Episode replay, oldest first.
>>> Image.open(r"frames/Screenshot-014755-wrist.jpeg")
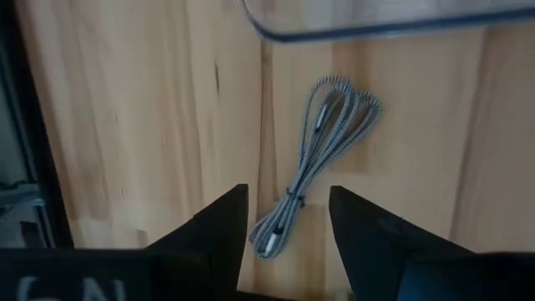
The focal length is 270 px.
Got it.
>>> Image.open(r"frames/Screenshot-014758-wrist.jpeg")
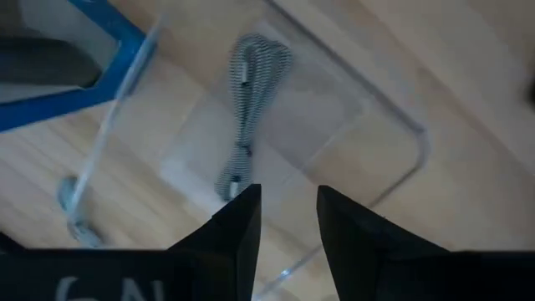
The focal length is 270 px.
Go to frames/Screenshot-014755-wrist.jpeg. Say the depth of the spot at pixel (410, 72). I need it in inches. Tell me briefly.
Somewhere near 7.2 inches.
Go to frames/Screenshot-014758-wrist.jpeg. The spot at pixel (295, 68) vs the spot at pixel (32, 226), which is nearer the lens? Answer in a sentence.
The spot at pixel (295, 68) is in front.
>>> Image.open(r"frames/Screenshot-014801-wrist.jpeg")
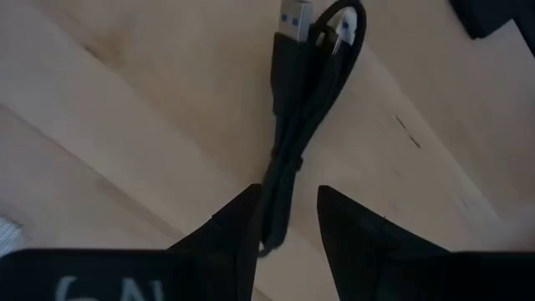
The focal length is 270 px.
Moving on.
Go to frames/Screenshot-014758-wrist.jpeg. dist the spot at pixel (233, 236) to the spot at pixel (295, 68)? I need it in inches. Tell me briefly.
Somewhere around 7.7 inches.
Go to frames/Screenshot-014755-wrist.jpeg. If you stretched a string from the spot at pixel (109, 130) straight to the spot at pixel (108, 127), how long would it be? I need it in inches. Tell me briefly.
About 0.1 inches, straight-line.
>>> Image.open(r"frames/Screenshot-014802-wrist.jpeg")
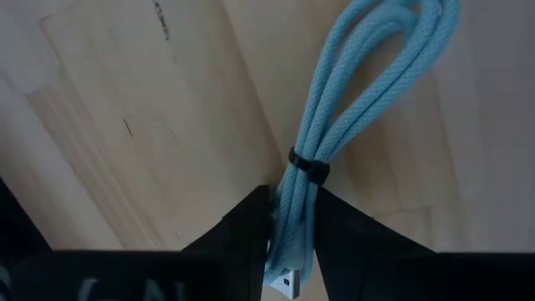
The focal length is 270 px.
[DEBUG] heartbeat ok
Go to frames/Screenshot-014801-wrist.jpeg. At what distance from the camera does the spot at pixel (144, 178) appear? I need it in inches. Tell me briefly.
5.5 inches, roughly.
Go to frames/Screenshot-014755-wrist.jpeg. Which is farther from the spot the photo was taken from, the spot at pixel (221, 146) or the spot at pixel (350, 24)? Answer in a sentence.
The spot at pixel (221, 146) is more distant.
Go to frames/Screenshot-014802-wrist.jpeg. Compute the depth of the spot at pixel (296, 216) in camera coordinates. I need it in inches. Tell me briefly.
Roughly 3.4 inches from the viewpoint.
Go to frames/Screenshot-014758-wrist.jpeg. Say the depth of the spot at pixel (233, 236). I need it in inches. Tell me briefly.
2.6 inches, roughly.
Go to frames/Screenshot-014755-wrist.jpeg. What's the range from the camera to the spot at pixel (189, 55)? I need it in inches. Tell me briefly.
Roughly 8.5 inches from the viewpoint.
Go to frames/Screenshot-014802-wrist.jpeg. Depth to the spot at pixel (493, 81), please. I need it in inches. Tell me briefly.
2.6 inches, roughly.
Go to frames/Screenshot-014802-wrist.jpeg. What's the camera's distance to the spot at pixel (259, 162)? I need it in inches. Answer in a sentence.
That's 3.8 inches.
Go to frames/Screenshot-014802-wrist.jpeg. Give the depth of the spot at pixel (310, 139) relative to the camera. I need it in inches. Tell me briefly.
About 3.3 inches from the camera.
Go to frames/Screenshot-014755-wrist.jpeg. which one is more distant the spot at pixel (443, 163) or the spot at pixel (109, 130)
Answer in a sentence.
I'd go with the spot at pixel (109, 130).
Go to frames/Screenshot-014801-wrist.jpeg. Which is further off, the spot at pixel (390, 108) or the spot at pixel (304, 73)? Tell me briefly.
the spot at pixel (390, 108)
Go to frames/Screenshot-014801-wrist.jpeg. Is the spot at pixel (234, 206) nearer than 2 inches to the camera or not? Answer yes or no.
No.
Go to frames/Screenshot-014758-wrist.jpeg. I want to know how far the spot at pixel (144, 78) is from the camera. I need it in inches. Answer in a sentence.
I'd say 10.3 inches.
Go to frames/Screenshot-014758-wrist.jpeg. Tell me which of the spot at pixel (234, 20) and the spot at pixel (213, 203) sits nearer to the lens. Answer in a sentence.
The nearer one is the spot at pixel (234, 20).
